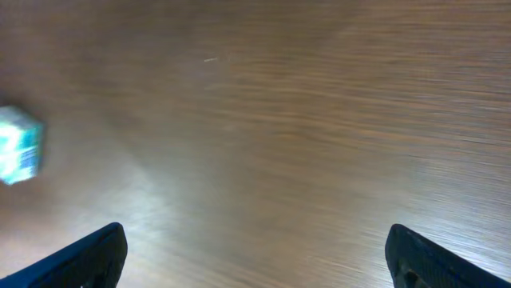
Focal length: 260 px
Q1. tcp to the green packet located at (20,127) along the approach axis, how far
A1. Approx. 19.1cm

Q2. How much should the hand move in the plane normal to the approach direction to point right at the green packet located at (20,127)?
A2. 25.8cm left, then 3.1cm down

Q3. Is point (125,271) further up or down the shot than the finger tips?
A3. Down

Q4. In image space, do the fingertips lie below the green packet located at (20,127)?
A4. Yes

